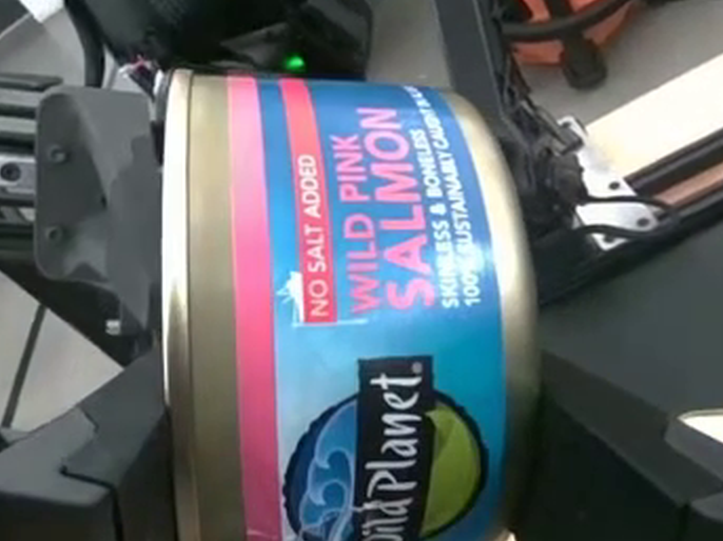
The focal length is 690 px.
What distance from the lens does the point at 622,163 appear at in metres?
0.666

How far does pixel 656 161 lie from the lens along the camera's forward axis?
639mm

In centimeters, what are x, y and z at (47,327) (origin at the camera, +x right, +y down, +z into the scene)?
(-141.3, 25.7, 294.5)

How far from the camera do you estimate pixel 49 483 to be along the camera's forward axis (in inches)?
2.21

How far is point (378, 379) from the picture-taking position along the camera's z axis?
8.0 cm

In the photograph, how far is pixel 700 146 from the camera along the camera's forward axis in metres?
0.626

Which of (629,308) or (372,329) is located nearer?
(372,329)

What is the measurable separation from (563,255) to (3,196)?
1.640 ft

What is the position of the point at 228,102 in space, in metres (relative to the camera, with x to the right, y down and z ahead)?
(-0.018, -0.022, 0.087)

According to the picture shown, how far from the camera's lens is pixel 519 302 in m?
0.086

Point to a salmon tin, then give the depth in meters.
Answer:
(350,293), 0.080 meters

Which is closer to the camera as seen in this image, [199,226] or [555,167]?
[199,226]

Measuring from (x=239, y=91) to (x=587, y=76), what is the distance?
7.349ft

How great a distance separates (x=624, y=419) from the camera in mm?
77

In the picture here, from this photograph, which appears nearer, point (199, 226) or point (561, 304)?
point (199, 226)

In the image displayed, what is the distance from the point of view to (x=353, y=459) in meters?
0.082

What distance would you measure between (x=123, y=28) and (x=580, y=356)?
1.487 ft

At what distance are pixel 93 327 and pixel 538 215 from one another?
0.379 metres
